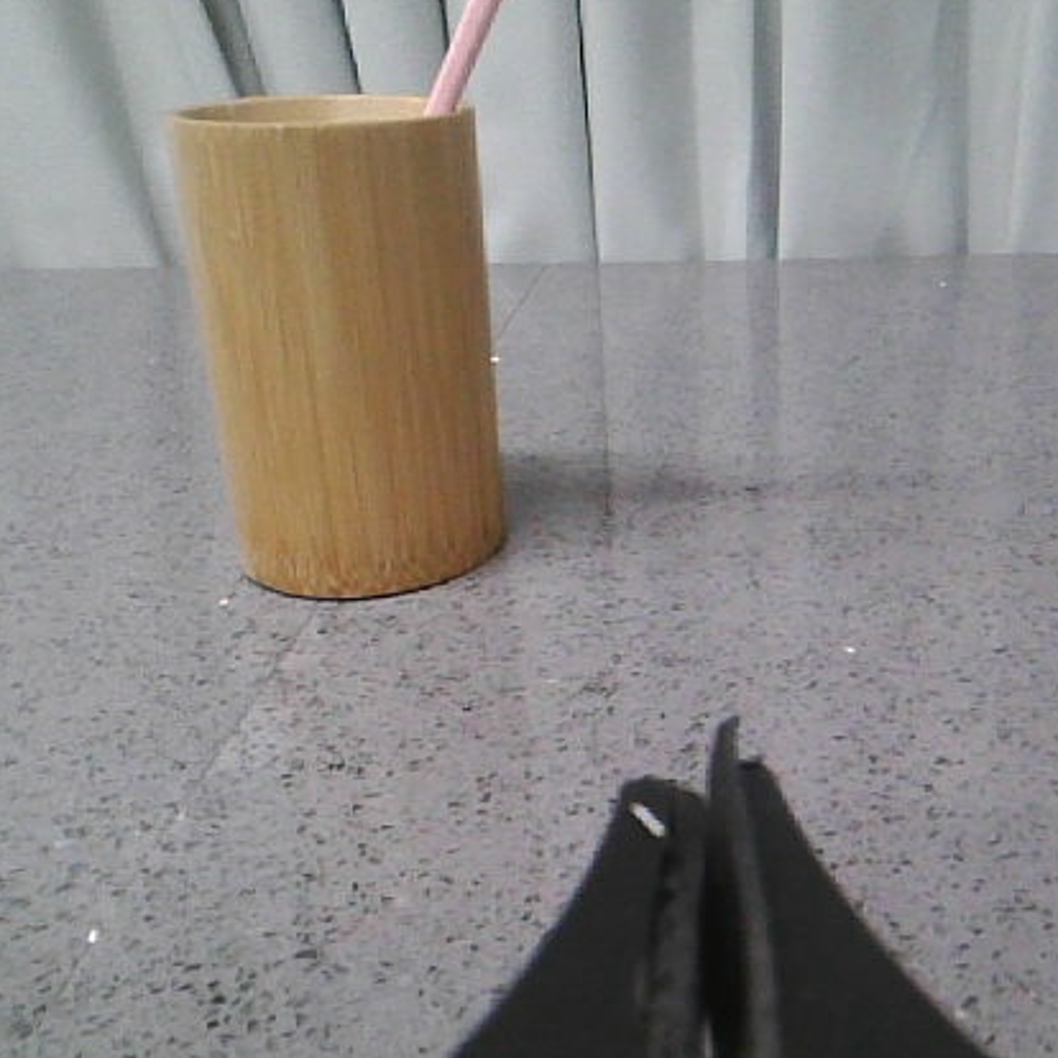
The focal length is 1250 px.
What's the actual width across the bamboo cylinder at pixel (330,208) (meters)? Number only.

0.08

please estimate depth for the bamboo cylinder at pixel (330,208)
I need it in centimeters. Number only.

32

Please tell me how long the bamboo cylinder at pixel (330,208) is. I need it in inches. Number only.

6

